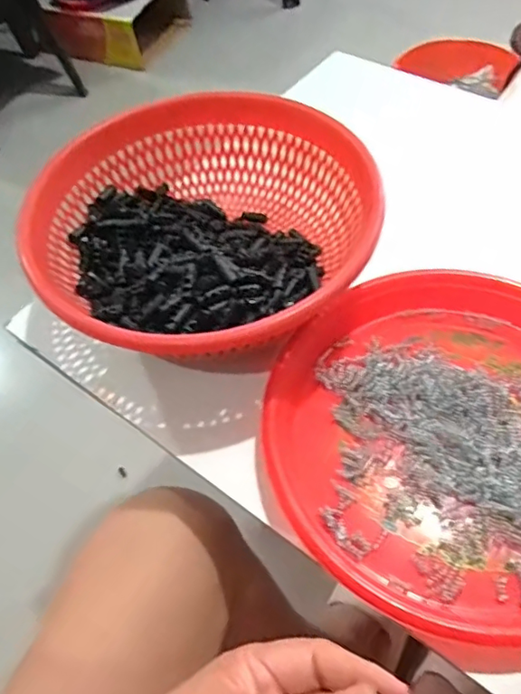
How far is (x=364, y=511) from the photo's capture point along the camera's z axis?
1.136 feet

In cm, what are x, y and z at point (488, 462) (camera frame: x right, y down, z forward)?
(14.7, 7.4, 35.1)

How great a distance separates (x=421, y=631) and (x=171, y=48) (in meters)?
1.85

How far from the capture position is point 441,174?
0.62 metres

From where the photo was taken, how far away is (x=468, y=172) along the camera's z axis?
2.050ft

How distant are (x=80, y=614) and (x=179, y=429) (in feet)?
0.50

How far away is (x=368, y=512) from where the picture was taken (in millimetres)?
346

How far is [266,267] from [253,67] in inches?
62.84

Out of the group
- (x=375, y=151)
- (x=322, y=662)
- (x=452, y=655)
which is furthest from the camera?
(x=375, y=151)

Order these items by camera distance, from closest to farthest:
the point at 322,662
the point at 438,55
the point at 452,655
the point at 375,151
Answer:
1. the point at 322,662
2. the point at 452,655
3. the point at 375,151
4. the point at 438,55

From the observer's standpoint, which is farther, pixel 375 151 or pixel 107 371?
pixel 375 151

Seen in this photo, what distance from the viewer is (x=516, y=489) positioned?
34.0 centimetres

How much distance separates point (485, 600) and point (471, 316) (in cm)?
20.7

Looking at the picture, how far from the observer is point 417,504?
34.6 centimetres

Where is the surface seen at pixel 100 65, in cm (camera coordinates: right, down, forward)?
(-47.9, -84.5, 164.0)

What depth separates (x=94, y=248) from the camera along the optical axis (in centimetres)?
43.9

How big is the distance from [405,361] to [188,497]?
215 millimetres

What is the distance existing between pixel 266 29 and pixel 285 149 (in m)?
1.52

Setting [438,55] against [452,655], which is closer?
[452,655]

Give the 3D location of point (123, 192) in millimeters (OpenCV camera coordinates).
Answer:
(-120, -135, 477)

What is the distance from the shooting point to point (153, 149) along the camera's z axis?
0.48m

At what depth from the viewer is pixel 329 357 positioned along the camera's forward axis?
1.371 feet

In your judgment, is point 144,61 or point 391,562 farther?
point 144,61
